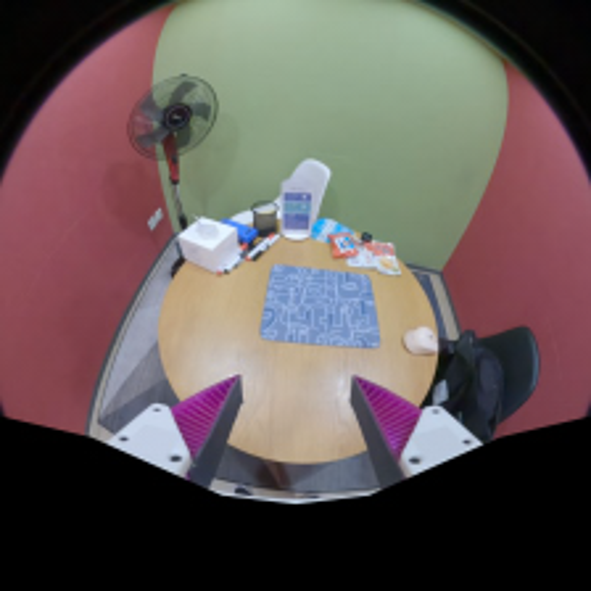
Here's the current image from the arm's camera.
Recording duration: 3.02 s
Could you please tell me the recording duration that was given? 3.02 s
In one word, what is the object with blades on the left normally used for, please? Cooling
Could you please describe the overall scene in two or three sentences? A round wooden table stands in a room with green and red walls, with a blue patterned mat and various small items on it. A standing fan is on the left, and a dark chair holding a black item is on the right. Two gripper fingers with pink ribbed surfaces reach in from the bottom of the view.
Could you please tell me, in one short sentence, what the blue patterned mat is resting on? The blue patterned mat is on the round wooden table.
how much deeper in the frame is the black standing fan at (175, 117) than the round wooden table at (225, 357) Approx. 145 millimeters
